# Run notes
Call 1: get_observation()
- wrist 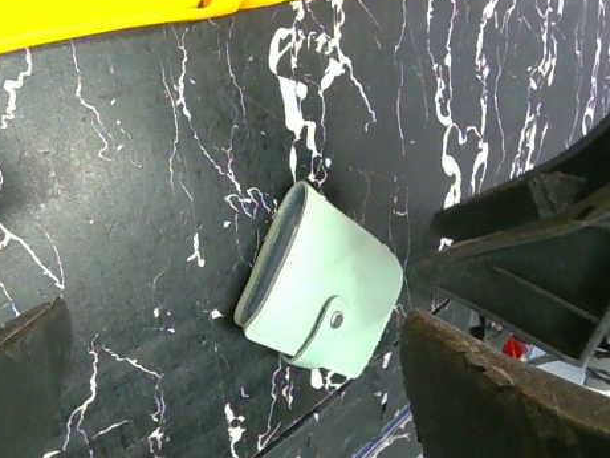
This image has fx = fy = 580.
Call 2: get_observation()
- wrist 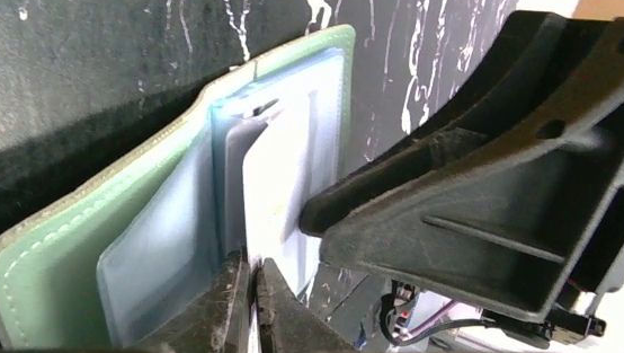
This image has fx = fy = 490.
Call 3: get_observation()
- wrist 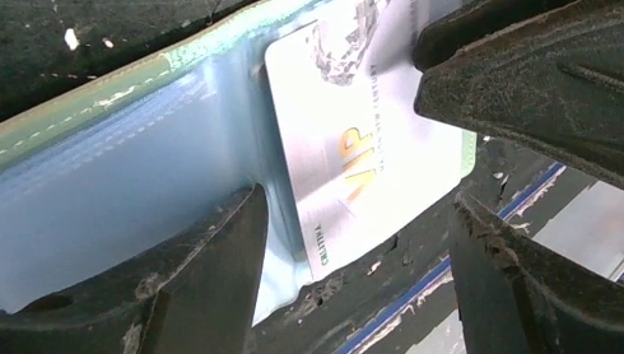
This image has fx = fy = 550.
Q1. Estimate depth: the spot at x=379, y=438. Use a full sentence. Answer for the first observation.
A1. From where the picture was taken, the spot at x=379, y=438 is about 41.8 cm away.

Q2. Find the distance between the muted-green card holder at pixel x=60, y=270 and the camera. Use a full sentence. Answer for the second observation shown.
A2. The distance from the camera to the muted-green card holder at pixel x=60, y=270 is 9.1 cm.

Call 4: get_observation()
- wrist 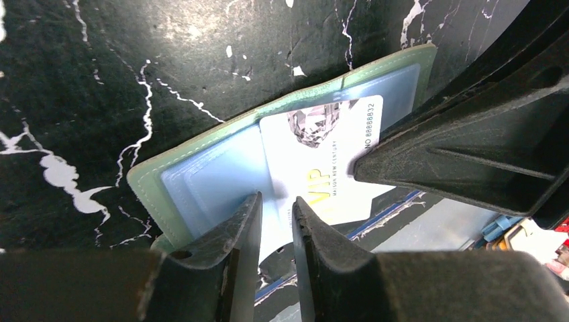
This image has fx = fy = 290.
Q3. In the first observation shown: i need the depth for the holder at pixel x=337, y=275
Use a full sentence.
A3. The depth of the holder at pixel x=337, y=275 is 30.1 cm.

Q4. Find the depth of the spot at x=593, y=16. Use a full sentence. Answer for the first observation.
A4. The depth at the spot at x=593, y=16 is 53.6 cm.

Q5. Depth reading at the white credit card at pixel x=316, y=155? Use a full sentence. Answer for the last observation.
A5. Looking through the camera, the white credit card at pixel x=316, y=155 is about 14.5 cm away.

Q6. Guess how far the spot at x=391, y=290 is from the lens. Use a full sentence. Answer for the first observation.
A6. Seen from the camera, the spot at x=391, y=290 lies at a depth of 34.4 cm.

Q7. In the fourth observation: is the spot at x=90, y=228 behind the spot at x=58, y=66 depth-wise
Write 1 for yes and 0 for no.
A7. 1

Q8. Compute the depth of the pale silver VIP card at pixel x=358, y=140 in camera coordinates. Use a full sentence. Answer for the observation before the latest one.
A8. Relative to the camera, the pale silver VIP card at pixel x=358, y=140 sits at a depth of 15.9 cm.

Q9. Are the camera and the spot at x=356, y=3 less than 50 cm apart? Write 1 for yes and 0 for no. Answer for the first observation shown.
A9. 1

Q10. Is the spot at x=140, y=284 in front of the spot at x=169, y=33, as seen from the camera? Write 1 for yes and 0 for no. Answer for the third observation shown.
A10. 1

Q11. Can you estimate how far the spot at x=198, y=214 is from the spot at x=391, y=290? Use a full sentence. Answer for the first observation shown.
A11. The distance of the spot at x=391, y=290 from the spot at x=198, y=214 is about 14.4 cm.

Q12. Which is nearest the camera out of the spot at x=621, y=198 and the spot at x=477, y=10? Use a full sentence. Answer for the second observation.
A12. Out of the spot at x=621, y=198 and the spot at x=477, y=10, closest to the camera is the spot at x=621, y=198.

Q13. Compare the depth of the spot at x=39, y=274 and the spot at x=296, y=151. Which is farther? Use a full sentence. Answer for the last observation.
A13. Of the spot at x=39, y=274 and the spot at x=296, y=151, the camera is farther from the spot at x=296, y=151.

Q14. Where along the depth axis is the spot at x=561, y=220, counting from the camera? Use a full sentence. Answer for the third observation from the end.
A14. The spot at x=561, y=220 is at a depth of 16.9 cm.

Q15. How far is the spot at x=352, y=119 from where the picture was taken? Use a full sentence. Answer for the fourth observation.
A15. The spot at x=352, y=119 is at a depth of 13.6 cm.

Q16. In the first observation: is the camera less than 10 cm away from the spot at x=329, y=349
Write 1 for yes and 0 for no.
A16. 0

